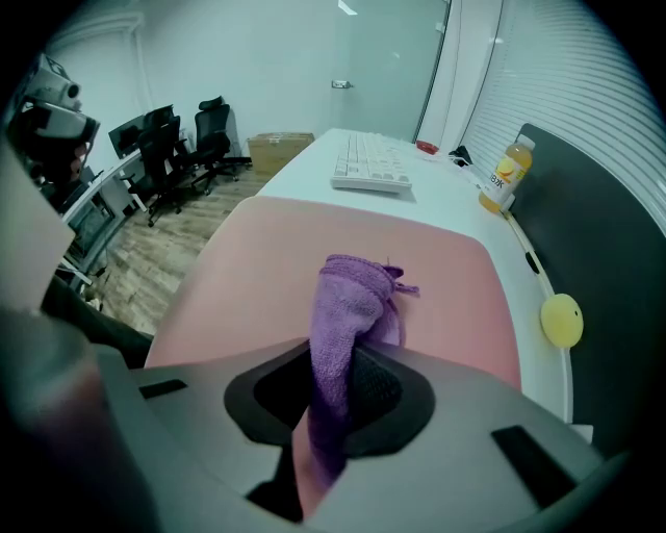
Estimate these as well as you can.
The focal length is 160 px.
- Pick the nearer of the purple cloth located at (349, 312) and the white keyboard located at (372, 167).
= purple cloth
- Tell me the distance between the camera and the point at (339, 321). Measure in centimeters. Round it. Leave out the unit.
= 9
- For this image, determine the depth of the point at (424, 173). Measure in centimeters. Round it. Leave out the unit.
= 35
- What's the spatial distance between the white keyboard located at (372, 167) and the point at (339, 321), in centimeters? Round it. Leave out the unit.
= 27
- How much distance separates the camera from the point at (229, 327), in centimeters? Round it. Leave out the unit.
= 12
